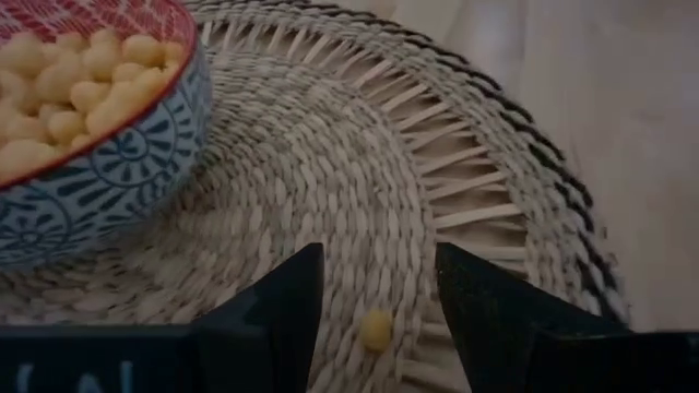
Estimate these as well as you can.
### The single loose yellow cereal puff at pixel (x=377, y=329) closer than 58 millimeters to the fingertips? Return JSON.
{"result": true}

